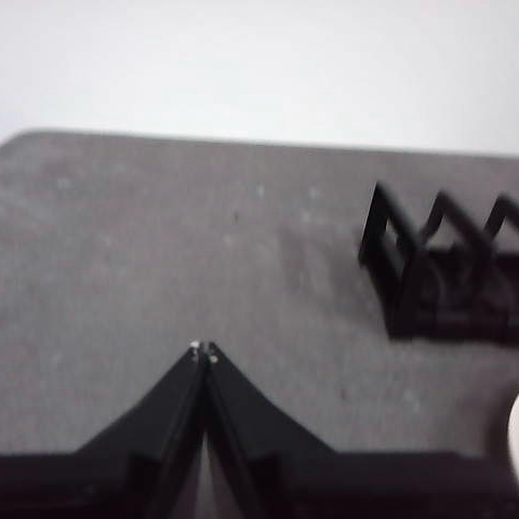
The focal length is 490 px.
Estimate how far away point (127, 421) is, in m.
0.090
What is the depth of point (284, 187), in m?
0.607
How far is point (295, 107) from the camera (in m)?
0.743
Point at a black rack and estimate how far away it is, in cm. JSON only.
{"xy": [470, 289], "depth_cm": 35.5}
